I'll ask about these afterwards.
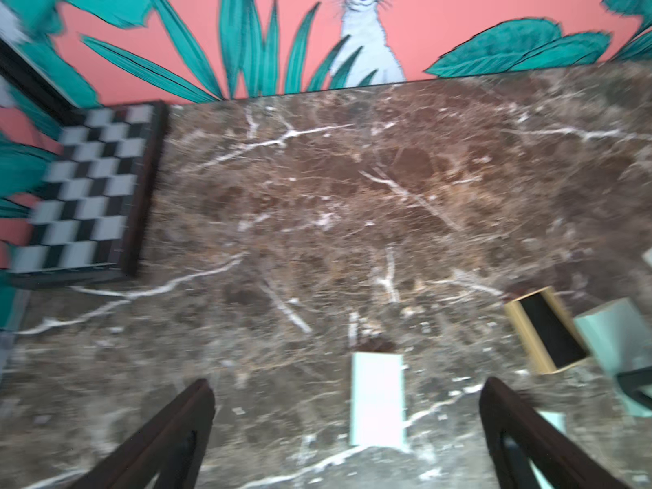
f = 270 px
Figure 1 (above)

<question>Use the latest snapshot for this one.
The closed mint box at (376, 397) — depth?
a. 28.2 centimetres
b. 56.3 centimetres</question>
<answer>a</answer>
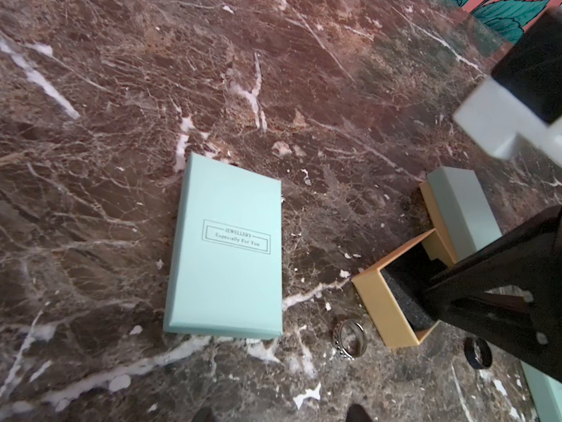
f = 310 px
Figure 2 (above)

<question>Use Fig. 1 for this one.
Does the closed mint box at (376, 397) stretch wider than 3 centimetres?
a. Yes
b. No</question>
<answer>a</answer>
